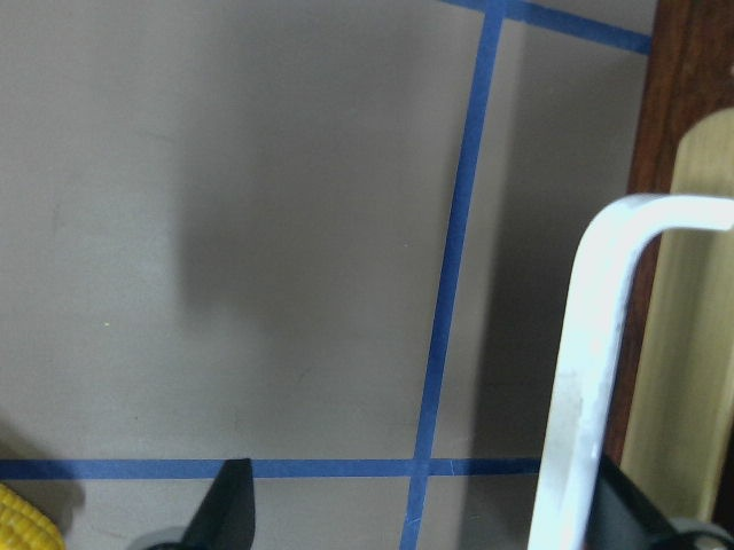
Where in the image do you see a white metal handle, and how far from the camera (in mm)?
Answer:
(585, 378), 137 millimetres
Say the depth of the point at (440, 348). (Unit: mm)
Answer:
283 millimetres
